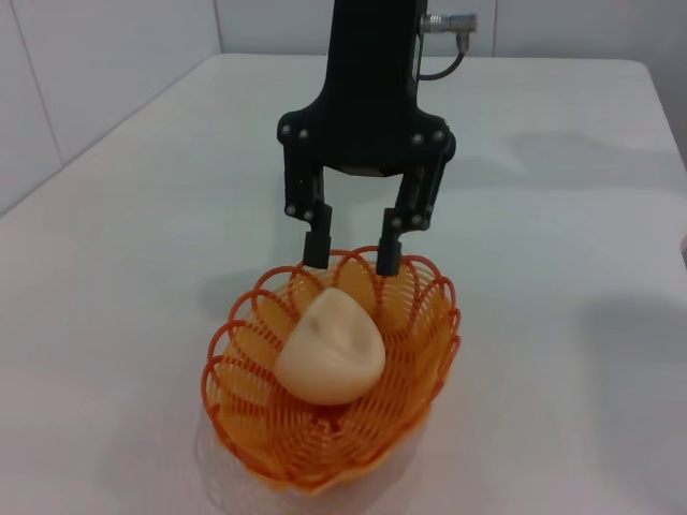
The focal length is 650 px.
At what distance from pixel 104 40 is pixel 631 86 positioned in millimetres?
593

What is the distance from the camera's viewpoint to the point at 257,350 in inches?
15.04

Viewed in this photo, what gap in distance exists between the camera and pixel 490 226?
534mm

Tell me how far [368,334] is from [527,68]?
1.948ft

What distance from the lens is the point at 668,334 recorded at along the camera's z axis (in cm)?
41.6

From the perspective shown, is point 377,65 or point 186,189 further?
point 186,189

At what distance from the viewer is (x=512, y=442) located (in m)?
0.35

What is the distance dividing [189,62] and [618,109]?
1.777ft

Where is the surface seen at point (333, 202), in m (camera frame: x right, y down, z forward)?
(-0.003, -0.052, 0.583)

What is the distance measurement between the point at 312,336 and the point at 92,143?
1.508ft

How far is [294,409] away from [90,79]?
48.5 cm

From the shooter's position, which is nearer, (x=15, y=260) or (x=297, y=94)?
(x=15, y=260)

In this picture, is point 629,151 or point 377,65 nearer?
point 377,65

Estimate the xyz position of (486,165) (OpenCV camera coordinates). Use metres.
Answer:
(0.143, -0.090, 0.623)

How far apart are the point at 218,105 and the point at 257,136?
0.375 feet

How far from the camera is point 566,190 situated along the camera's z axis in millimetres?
575

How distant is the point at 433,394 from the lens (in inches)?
13.10

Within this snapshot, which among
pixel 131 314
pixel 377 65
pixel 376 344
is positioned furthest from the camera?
pixel 131 314

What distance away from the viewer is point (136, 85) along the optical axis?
77.5 centimetres

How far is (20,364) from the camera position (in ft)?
1.41

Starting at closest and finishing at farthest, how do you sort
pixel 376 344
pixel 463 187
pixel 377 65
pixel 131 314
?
pixel 377 65
pixel 376 344
pixel 131 314
pixel 463 187

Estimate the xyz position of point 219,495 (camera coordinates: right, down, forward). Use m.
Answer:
(-0.060, 0.121, 0.337)

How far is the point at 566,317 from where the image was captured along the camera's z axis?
1.429 feet
